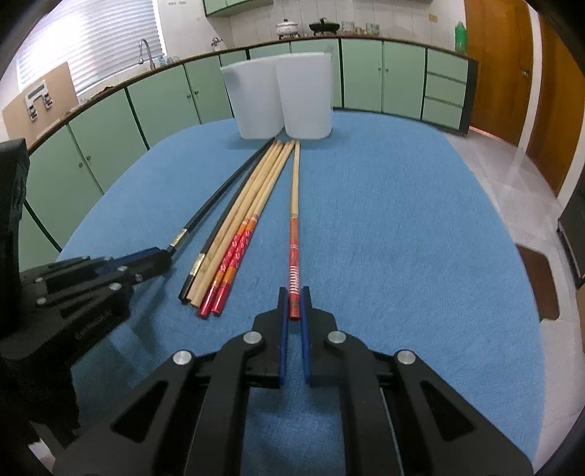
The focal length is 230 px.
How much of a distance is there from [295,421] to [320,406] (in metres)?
0.016

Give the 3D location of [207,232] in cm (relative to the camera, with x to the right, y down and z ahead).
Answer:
(-7.7, -0.6, 18.9)

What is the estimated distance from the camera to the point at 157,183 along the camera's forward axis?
269 millimetres

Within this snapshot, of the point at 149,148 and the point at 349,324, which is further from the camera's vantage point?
the point at 149,148

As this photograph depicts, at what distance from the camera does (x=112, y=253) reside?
0.187 m

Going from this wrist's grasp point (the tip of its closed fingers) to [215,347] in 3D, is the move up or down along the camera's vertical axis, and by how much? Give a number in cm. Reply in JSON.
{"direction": "down", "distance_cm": 3.0}

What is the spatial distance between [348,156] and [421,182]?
0.296 feet

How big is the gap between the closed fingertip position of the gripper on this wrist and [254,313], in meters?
0.029

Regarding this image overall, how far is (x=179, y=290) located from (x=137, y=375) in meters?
0.075

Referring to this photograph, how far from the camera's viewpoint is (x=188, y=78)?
46.18 inches

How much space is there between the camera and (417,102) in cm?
141.2

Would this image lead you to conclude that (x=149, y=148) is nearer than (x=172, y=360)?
No

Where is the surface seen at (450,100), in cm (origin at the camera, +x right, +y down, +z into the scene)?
(129.3, -114.8, 123.0)

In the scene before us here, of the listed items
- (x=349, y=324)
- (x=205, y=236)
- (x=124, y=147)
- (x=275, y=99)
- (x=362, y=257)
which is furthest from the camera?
(x=124, y=147)

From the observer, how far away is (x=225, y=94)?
1.596 metres

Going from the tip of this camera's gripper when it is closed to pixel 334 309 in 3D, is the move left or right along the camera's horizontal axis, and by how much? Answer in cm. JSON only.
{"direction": "right", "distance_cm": 2.4}

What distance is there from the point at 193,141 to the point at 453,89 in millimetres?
1965

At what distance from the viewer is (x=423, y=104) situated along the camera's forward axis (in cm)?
139.3

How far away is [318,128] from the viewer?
0.276m

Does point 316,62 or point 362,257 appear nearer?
point 362,257

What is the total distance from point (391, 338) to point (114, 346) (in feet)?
0.659

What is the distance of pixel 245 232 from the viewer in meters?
0.175

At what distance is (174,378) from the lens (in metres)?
0.054

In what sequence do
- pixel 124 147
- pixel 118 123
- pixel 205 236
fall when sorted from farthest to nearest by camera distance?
pixel 124 147
pixel 118 123
pixel 205 236

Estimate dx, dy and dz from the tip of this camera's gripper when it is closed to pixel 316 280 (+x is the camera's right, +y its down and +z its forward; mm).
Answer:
(14, -10, 18)

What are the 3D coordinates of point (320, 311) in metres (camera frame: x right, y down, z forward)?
(0.013, 0.033, 0.100)

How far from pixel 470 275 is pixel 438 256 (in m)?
0.032
